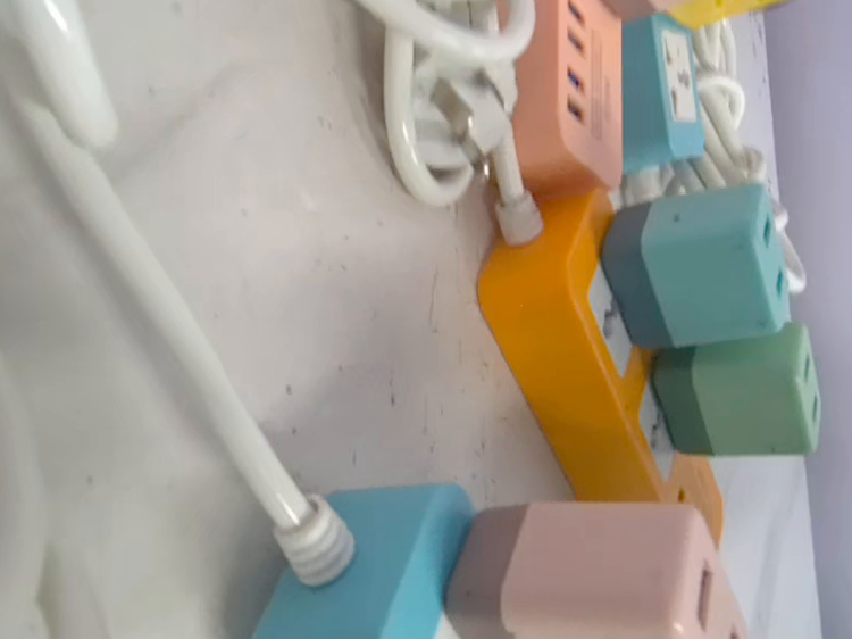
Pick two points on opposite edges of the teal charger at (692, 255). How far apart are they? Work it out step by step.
Real span ≈ 4.5 cm
Edges: (682, 196), (707, 343)
Span in pixels = √((707 − 682)² + (343 − 196)²) = 149 px
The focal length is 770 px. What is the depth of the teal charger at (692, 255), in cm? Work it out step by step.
Depth = focal length × real span / span in pixels = 770 × 4.5 / 149 = 23.3 cm
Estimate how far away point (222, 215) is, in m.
0.16
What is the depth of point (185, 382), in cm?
15.3
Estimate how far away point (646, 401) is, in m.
0.27
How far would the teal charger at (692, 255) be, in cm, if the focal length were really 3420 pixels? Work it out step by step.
Depth = focal length × real span / span in pixels = 3420 × 4.5 / 149 = 103.3 cm
